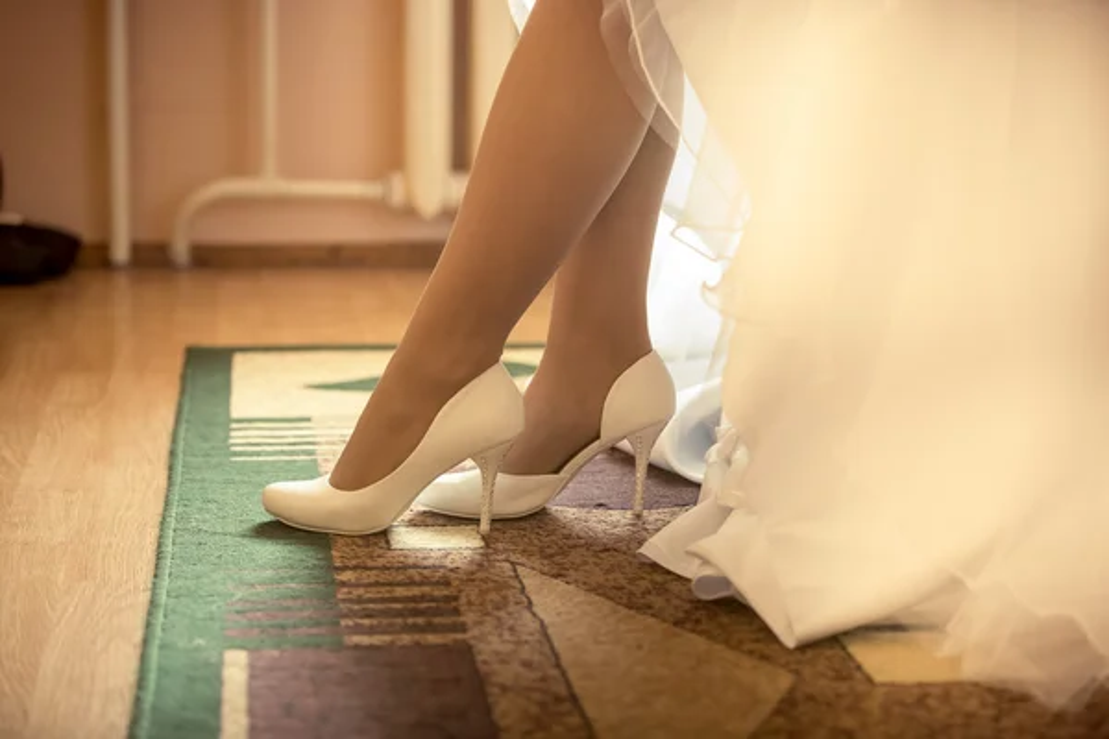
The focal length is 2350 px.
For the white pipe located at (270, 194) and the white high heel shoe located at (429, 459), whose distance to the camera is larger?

The white pipe.

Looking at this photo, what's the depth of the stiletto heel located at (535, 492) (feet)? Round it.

7 feet.

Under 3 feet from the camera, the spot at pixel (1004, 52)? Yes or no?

No.

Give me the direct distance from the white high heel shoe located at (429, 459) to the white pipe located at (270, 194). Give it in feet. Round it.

6 feet.

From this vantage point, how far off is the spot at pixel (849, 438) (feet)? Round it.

6 feet.

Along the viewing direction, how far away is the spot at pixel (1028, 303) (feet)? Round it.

6 feet.

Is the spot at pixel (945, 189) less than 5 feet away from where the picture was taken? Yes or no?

No.

